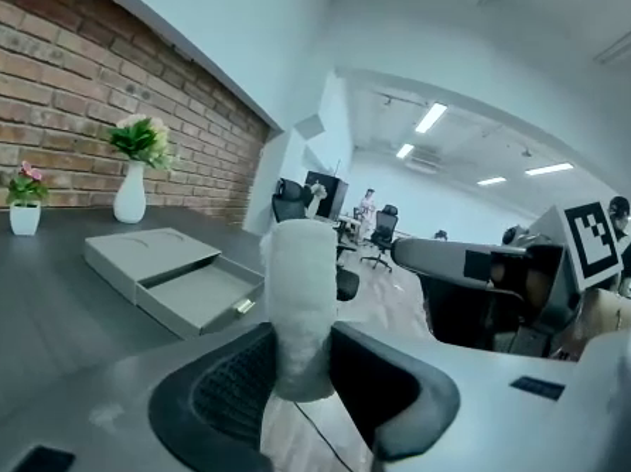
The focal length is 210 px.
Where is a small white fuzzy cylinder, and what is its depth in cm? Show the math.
Pixel: (300, 249)
Endpoints: (268, 310), (336, 310)
Size in pixels = 336 - 268 = 68 px
True size ≈ 3.2 cm
Distance from the camera = focal length · true size / size in pixels = 210 · 3.2 / 68 = 9.9 cm
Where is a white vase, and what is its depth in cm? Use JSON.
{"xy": [130, 197], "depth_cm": 57.9}
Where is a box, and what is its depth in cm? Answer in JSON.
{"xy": [166, 272], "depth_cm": 34.7}
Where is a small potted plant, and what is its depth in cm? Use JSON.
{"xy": [140, 136], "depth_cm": 52.7}
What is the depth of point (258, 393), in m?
0.08
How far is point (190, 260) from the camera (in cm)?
41.0
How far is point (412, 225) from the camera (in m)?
4.96
